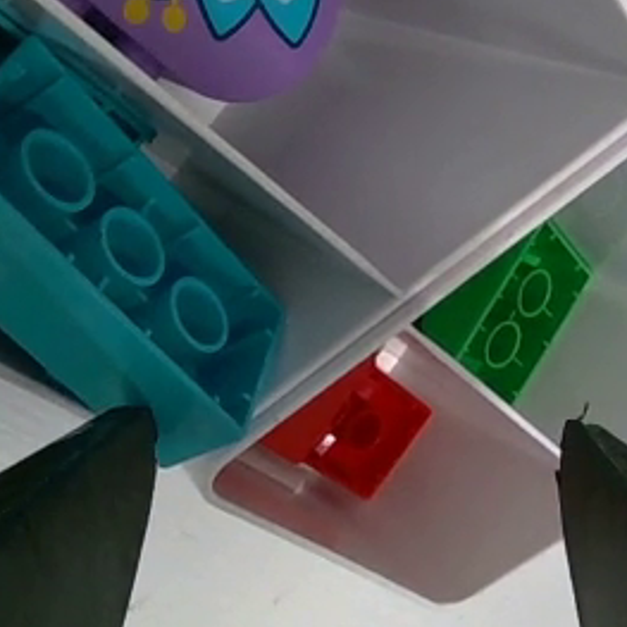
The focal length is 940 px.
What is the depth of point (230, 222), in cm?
17.7
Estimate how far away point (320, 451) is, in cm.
25.5
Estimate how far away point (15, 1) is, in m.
0.11
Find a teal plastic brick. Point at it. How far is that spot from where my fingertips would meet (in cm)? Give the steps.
Where the fingertips would meet: pixel (350, 438), depth ≈ 14.9 cm
Teal plastic brick: pixel (32, 203), depth ≈ 12.9 cm
Ahead = object depth − fingertip depth = 12.9 − 14.9 = -2.0 cm
Right of the fingertips ≈ -4.3 cm
Down from the fingertips ≈ -3.4 cm
Distance = √(ahead² + right² + down²) = √((-2.0)² + (-4.3)² + (-3.4)²) = 5.8 cm
